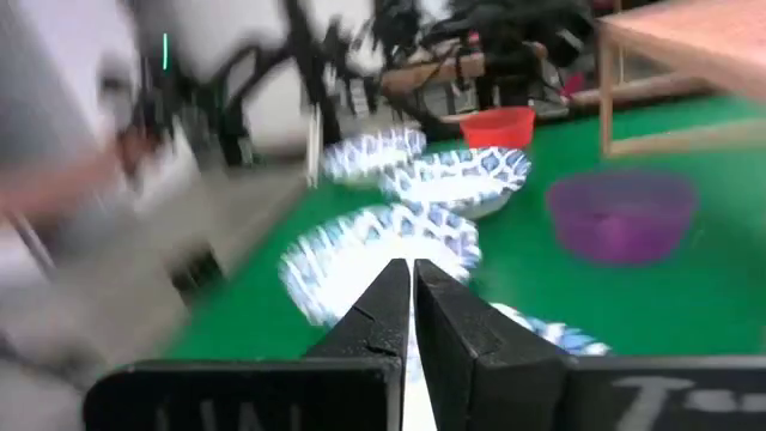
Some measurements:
<question>If I wanted my jaws lined up with the blue-rimmed white bowl at pixel (463,180), how far would I slide sideways (centimeters)?</question>
<answer>10 to the right</answer>
<question>The purple bowl at pixel (620,210) is to the right of the end effector, true? Yes or no?</question>
<answer>yes</answer>
<question>How far does the blue-rimmed white bowl at pixel (463,180) lie from the point of view of this shot (centimeters)? Digits only.</question>
<answer>52</answer>
<question>Measured only along the gripper's pointing direction, how far away from the fingertips is the purple bowl at pixel (620,210) (centimeters)? Digits only.</question>
<answer>29</answer>
